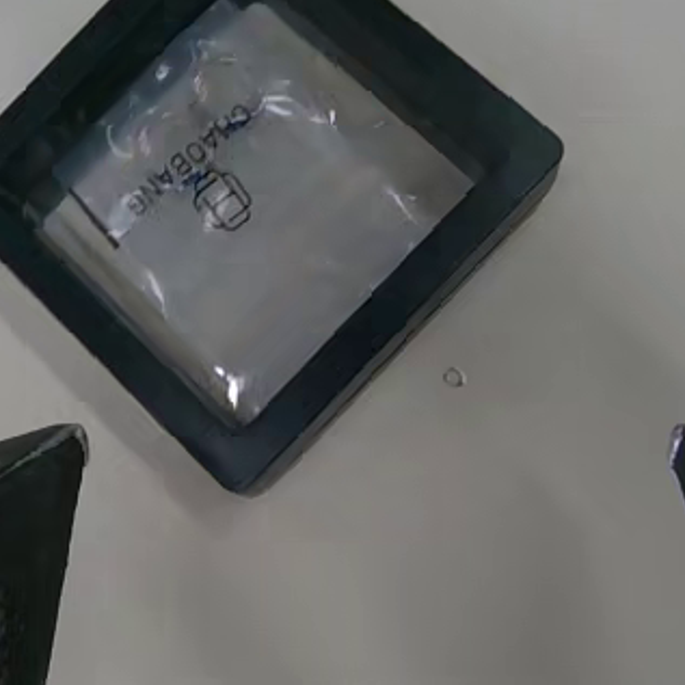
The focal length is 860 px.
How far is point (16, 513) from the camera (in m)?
0.078
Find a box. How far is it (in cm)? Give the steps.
Pixel: (251, 173)
Endpoints: (89, 347), (406, 16)
Span in the image = sqrt((406 - 89)^2 + (347 - 16)^2) = 458 px
True span ≈ 7.0 cm
Distance from the camera = focal length * true span / span in the image = 860 * 7.0 / 458 = 13.1 cm
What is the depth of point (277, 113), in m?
0.143
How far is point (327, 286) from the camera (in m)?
0.139
